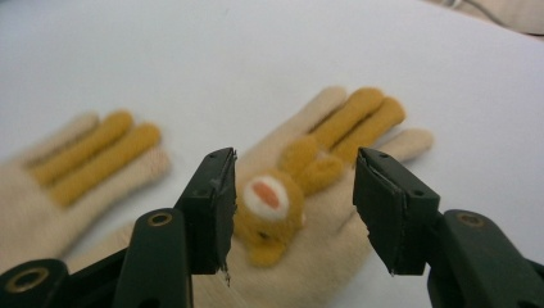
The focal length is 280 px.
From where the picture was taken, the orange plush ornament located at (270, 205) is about 14.3 cm away.
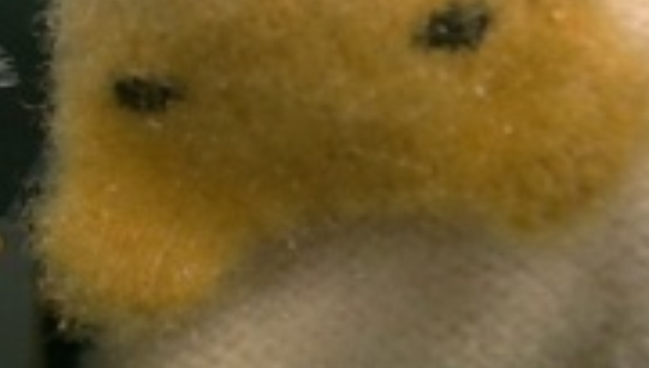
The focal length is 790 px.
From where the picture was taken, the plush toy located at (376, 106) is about 5.9 cm away.
